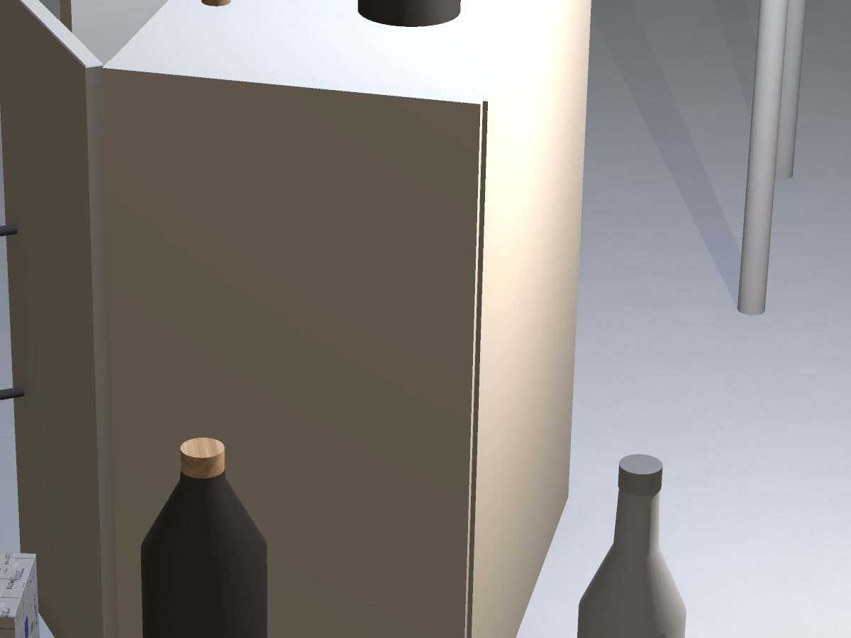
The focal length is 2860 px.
### Who's farther from the camera here, the spot at (1, 361) or the spot at (33, 432)?
For the spot at (1, 361) versus the spot at (33, 432), the deeper object is the spot at (1, 361).

### Depth estimate for the spot at (418, 606), please. Round it.
From the viewpoint of this photo, the spot at (418, 606) is 2.1 metres away.

### Distance of the spot at (10, 436) from the lens? Round it.
The spot at (10, 436) appears at a camera distance of 2.6 metres.

### Need to know the nearer one: the spot at (1, 171) or the spot at (300, 80).
Between the spot at (1, 171) and the spot at (300, 80), the one more in the foreground is the spot at (300, 80).

### How far is the spot at (36, 485) from where the picture was taken? Round it.
The estimated depth of the spot at (36, 485) from the camera is 2.3 metres.

